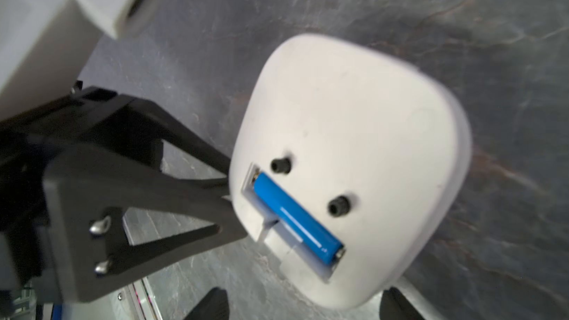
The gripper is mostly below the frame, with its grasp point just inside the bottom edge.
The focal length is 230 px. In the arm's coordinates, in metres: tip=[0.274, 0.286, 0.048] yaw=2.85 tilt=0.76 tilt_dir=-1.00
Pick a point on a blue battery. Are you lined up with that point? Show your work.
Blue battery: at (322, 242)
Where the gripper would land if it went straight down: (345, 270)
Gap right in the picture ≈ 0.009 m, ignoring height (the point only appears left of the landing spot because of the viewpoint)
Gap up in the picture ≈ 0.026 m
Picture right, in the arm's axes = (cos(yaw), sin(yaw)) = (cos(2.85), sin(2.85)) = (-0.958, 0.287)
Picture up, in the arm's axes = (-sin(yaw), cos(yaw)) = (-0.287, -0.958)
Move = gap right × picture right + gap up × picture up = 0.009 × (-0.958, 0.287) + 0.026 × (-0.287, -0.958) = (-0.016, -0.022) m
Goal = tip + move = (0.274, 0.286) + (-0.016, -0.022) = (0.258, 0.264) m
Length of the move = √((-0.016)² + (-0.022)²) = 0.027 m
Lined up (within 0.02 m)? 0.027 ≥ 0.02, so no
